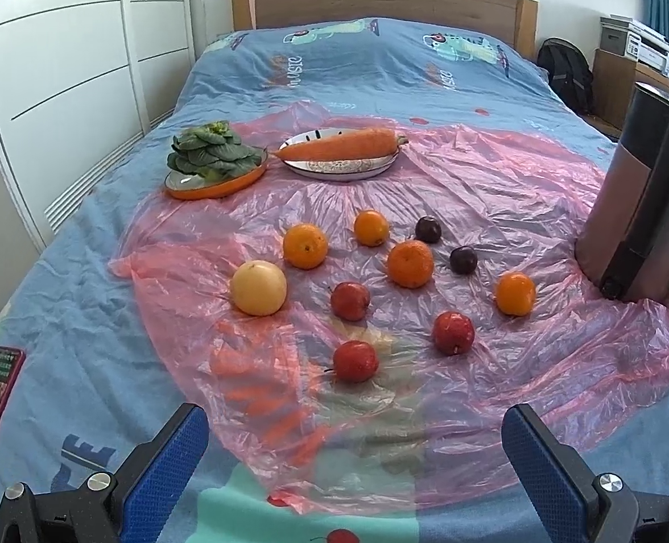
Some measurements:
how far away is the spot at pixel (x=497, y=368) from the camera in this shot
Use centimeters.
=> 24.1
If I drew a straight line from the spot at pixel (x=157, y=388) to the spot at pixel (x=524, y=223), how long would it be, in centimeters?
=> 42.3
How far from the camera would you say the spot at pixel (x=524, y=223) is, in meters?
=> 0.375
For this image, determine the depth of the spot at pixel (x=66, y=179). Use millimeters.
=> 805
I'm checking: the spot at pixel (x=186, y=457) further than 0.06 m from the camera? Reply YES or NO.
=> YES
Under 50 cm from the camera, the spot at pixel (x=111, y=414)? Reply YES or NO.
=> YES
